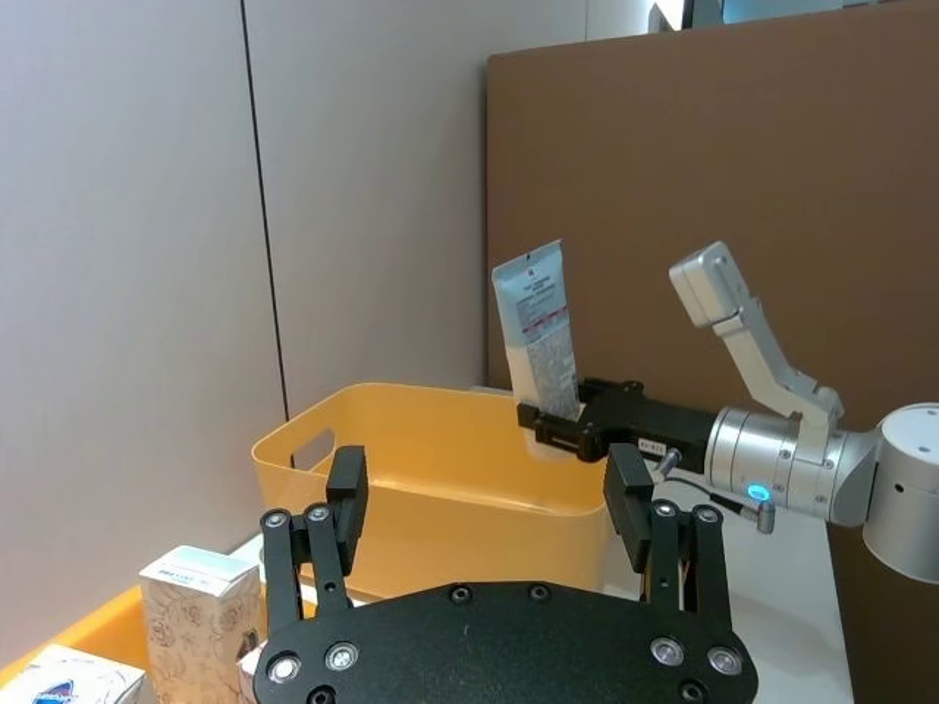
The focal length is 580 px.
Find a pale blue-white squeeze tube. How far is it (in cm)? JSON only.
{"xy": [530, 282], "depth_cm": 43.5}
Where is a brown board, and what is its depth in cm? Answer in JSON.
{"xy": [778, 138], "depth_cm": 68.4}
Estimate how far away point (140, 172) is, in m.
0.418
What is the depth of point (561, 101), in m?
0.800
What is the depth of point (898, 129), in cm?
62.5
